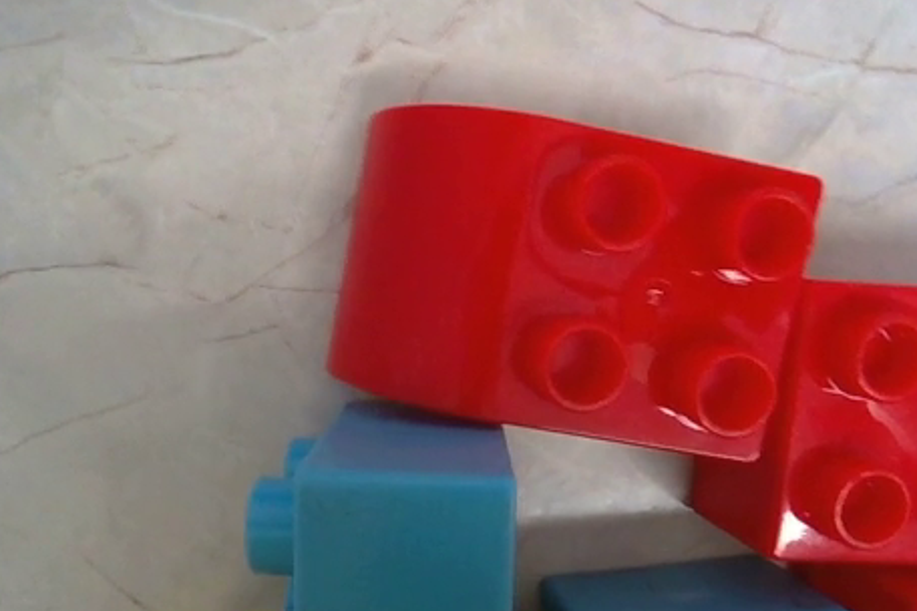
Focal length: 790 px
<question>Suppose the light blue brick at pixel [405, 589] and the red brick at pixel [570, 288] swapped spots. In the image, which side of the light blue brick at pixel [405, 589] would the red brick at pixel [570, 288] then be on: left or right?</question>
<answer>left</answer>
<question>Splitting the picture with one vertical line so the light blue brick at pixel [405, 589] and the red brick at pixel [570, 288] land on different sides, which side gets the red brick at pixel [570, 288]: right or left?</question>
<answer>right</answer>
